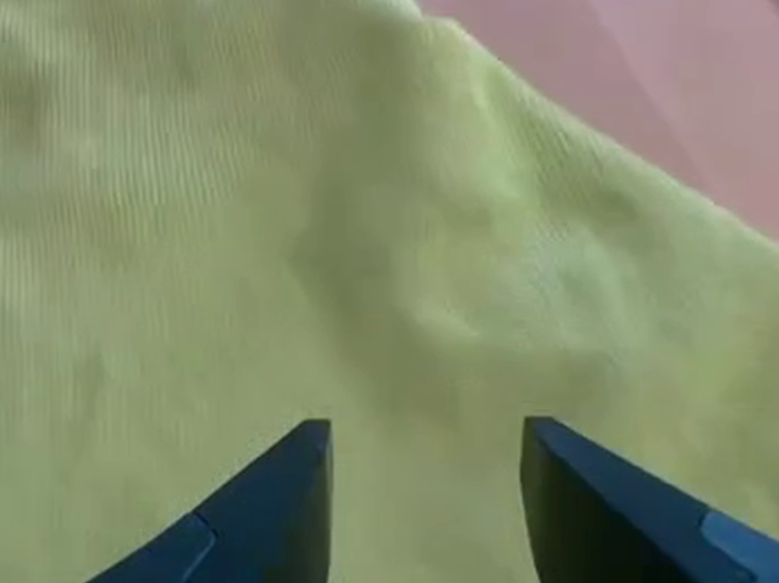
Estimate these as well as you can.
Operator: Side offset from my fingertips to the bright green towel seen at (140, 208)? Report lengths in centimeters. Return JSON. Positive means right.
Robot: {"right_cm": -6.6}
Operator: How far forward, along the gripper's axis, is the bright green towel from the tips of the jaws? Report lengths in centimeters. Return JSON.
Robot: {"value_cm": 8.8}
